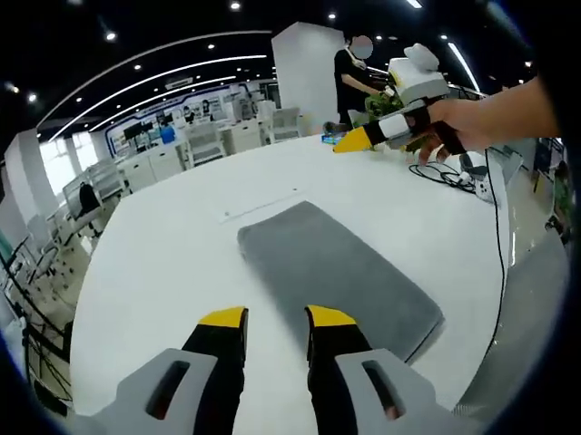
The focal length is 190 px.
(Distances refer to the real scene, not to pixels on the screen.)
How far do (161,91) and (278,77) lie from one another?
13.564 feet

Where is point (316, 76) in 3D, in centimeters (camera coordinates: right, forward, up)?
(50.6, 238.6, 229.0)

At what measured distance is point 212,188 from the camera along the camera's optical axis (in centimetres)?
62.5

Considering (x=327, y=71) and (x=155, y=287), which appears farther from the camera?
(x=327, y=71)

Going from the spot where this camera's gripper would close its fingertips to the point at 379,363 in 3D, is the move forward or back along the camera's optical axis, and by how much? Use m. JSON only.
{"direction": "back", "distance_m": 0.074}

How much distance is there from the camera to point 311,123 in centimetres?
286.1

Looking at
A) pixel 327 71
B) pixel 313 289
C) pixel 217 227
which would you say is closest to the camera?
pixel 313 289

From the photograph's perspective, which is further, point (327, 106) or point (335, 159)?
point (327, 106)

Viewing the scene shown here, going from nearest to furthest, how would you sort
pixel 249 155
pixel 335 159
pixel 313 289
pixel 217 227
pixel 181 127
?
1. pixel 313 289
2. pixel 217 227
3. pixel 335 159
4. pixel 249 155
5. pixel 181 127

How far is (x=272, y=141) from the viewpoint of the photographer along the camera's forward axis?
102.01 inches

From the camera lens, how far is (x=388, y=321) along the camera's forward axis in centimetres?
19.1

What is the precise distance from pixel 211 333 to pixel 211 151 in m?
2.641

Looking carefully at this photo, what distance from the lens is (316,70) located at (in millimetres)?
2315

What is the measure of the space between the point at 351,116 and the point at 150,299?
5.105 feet

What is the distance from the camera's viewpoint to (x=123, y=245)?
16.30 inches

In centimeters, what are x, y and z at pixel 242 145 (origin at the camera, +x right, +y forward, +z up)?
(-58.7, 253.7, 107.3)

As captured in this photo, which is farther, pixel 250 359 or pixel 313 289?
pixel 313 289

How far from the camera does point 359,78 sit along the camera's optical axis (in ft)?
4.020

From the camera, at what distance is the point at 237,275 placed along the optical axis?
311 mm

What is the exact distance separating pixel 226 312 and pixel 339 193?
46.5cm

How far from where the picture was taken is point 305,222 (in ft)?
1.231

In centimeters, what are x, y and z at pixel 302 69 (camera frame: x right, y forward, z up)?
(31.6, 254.3, 261.6)

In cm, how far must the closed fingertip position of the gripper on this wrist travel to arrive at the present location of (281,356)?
13.4

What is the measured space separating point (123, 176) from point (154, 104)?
4563 mm

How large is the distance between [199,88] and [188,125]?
3.779 meters

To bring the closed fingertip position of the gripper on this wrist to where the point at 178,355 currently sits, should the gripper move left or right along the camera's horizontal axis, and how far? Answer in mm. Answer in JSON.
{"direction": "left", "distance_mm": 38}

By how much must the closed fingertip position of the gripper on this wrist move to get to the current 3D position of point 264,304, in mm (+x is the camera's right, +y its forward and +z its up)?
(-26, 135, -70)
